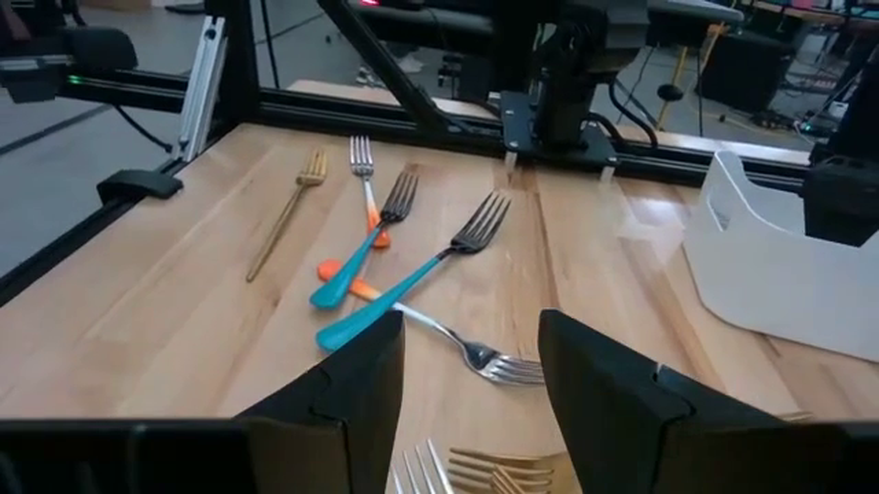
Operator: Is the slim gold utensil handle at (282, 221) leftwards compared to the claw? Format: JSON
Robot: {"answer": true}
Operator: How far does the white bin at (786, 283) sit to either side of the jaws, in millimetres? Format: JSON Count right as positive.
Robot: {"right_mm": 209}
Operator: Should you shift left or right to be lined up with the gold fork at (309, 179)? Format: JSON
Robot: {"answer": "left"}
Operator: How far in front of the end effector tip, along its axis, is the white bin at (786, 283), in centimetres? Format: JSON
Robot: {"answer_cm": 15.7}
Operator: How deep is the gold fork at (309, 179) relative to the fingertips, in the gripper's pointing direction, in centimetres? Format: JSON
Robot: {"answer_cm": 30.6}
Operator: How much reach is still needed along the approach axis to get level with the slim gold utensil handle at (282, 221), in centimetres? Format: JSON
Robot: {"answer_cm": 23.7}
